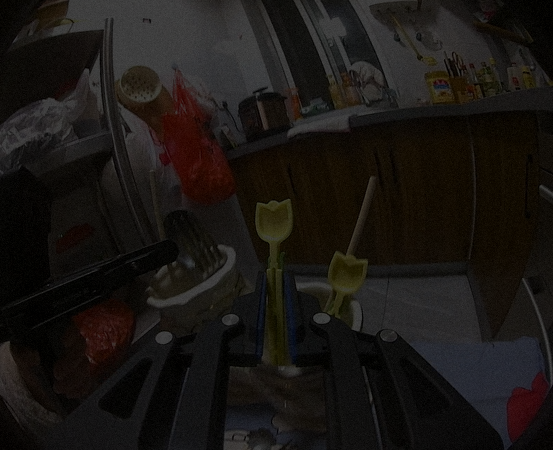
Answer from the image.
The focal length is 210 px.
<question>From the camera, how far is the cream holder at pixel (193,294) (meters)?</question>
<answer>approx. 0.122 metres</answer>
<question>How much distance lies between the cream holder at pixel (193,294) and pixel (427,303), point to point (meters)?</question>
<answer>approx. 0.992 metres</answer>
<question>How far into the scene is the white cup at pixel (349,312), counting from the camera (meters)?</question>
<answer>approx. 0.122 metres</answer>
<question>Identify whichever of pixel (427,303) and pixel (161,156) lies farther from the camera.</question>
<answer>pixel (427,303)</answer>
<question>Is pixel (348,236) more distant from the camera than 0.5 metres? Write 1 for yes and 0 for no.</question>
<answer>1</answer>
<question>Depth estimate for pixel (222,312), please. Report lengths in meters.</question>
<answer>approx. 0.134 metres</answer>
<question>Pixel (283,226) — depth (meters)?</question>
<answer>approx. 0.144 metres</answer>
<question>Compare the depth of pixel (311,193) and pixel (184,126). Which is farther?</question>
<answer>pixel (311,193)</answer>
